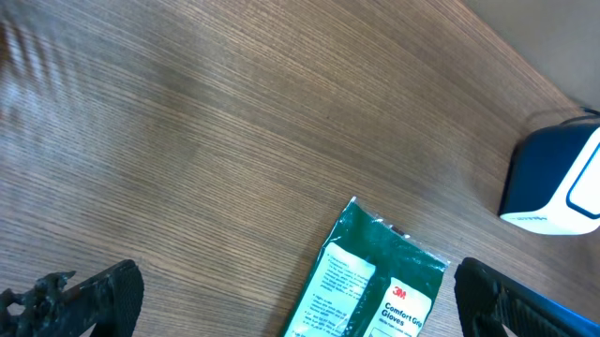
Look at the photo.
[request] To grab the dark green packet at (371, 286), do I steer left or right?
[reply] Right.
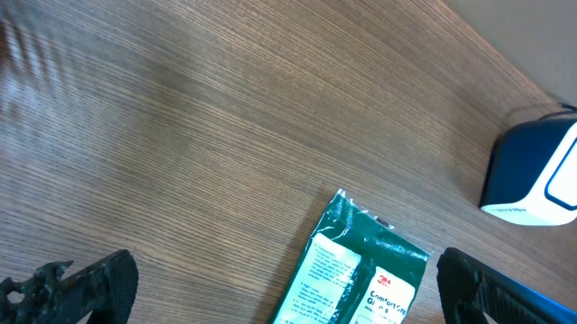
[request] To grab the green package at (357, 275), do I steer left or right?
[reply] Right.
